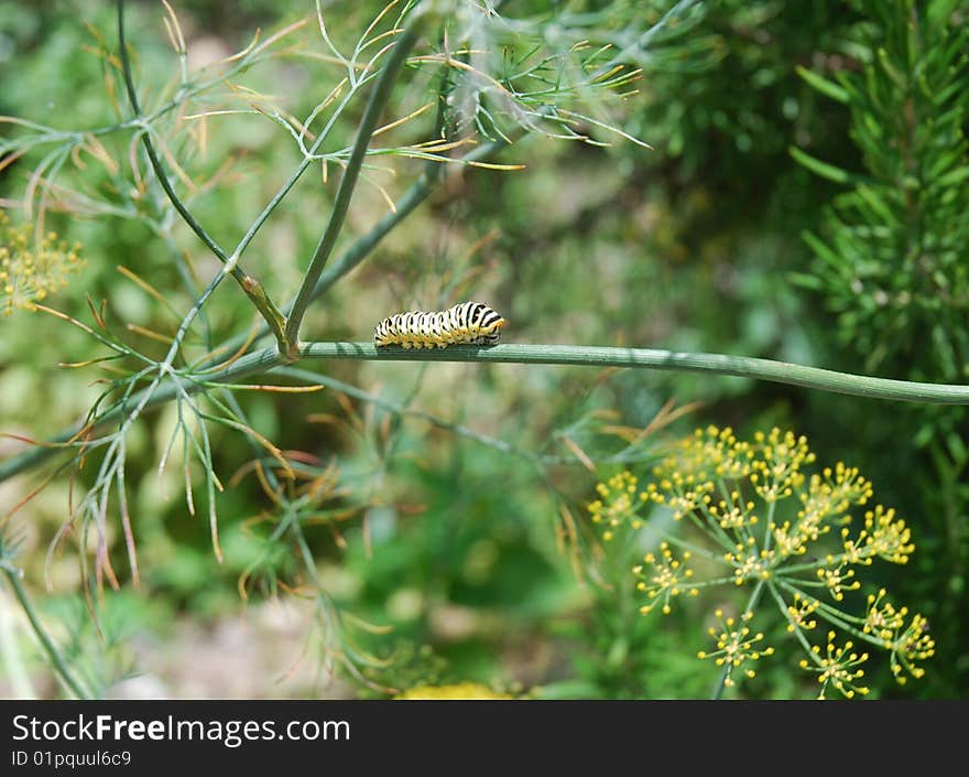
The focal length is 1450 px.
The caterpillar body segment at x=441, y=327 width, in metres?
0.009 metres
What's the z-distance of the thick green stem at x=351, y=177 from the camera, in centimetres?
31.5 centimetres
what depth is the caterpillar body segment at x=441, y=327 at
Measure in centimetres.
37.3 centimetres
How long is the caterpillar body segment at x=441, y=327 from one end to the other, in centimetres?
3.4 centimetres
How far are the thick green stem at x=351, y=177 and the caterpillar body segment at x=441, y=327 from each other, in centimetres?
6.7 centimetres
